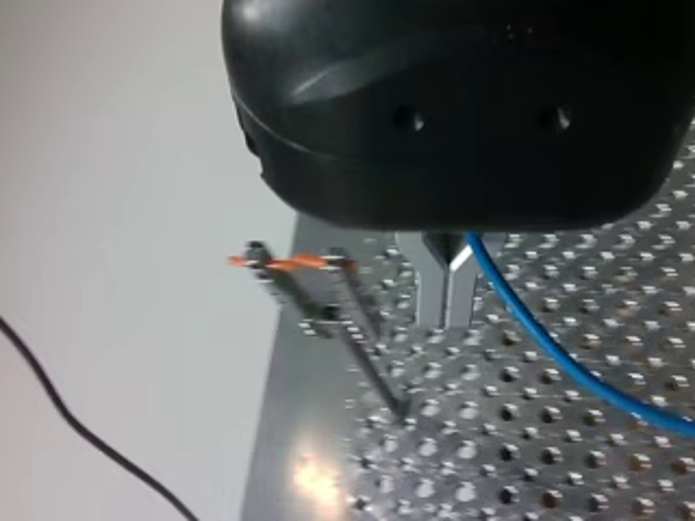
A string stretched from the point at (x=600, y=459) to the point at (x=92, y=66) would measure 47.6 cm.
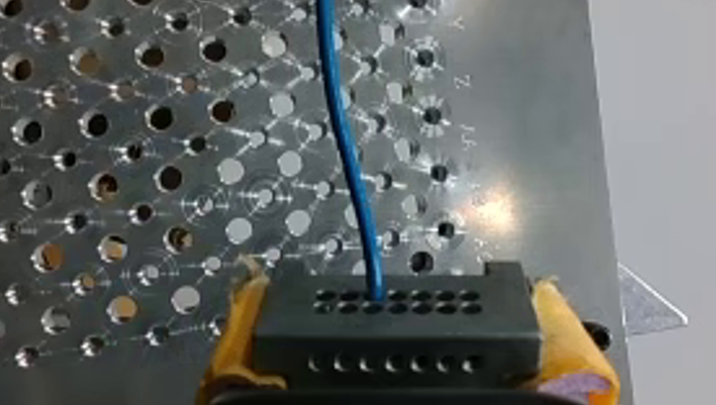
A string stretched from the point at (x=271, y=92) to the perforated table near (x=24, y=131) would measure 7.8 cm.
